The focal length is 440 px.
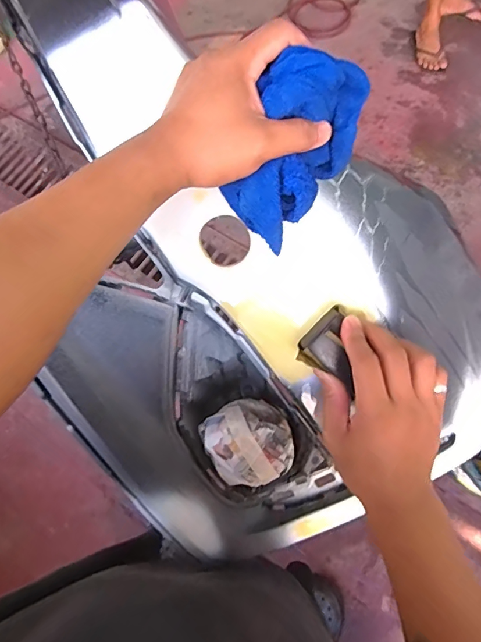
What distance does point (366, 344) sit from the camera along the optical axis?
1.201 feet

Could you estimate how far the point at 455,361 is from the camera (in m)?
0.469

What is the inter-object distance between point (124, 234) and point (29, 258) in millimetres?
68

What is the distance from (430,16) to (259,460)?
2182 mm

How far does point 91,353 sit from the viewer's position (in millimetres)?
420

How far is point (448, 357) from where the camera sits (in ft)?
1.513

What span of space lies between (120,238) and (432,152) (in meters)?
1.716

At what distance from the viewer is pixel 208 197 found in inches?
15.20

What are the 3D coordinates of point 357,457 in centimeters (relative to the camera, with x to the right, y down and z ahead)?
(9.4, 10.9, 35.9)

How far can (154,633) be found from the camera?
30.8 centimetres

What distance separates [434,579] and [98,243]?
0.329 meters

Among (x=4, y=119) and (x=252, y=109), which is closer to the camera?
(x=252, y=109)

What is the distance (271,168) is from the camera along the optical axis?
333 millimetres

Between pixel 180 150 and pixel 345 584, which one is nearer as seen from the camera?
pixel 180 150

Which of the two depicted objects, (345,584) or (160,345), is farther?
(345,584)

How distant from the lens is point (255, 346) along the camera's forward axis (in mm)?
420

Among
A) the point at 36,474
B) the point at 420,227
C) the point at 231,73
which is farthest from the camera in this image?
the point at 36,474

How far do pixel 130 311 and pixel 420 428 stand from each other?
270mm

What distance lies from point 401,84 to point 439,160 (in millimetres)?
458

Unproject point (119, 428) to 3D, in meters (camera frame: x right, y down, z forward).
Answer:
(-0.119, 0.106, 0.450)

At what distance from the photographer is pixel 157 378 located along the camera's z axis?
44.9 cm

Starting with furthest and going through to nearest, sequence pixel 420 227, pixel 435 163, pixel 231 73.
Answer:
pixel 435 163
pixel 420 227
pixel 231 73

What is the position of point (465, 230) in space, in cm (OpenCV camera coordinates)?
(79.0, -31.8, 153.1)
